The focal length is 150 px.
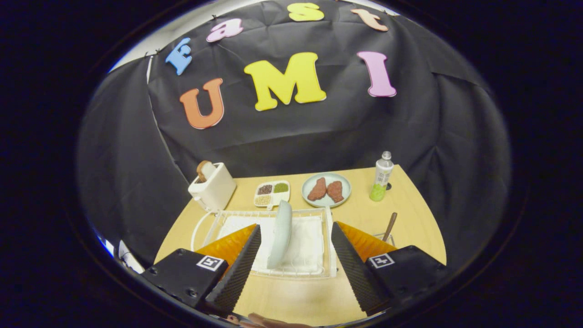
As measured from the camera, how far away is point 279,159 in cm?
77.8

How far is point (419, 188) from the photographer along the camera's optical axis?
30.35 inches

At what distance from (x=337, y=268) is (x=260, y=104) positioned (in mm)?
769

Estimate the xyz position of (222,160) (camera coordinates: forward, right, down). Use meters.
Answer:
(0.790, -0.431, -0.050)

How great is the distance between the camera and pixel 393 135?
631mm

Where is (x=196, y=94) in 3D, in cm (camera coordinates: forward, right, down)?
(54.6, -52.8, -44.7)

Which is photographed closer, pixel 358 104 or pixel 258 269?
pixel 258 269

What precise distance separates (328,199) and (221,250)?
47.7 centimetres

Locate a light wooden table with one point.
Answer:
(319, 296)

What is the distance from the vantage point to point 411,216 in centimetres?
36.9

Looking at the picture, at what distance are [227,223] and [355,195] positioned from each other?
502mm

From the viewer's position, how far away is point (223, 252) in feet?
0.268

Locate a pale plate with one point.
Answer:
[280,235]

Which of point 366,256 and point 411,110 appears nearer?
point 366,256

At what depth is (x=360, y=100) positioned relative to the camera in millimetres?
558

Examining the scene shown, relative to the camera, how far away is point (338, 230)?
0.423 ft

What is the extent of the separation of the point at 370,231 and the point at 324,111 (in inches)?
22.93

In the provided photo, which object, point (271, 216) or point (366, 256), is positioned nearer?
point (366, 256)

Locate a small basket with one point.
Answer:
[384,236]

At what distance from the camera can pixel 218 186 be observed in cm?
53.9
